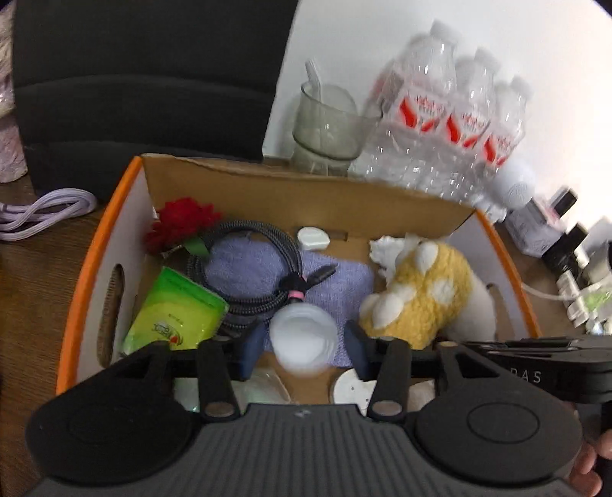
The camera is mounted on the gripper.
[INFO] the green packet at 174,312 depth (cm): 16
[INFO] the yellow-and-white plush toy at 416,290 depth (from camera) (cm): 19
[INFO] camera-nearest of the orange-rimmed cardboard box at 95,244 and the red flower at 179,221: orange-rimmed cardboard box
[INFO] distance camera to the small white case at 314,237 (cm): 26
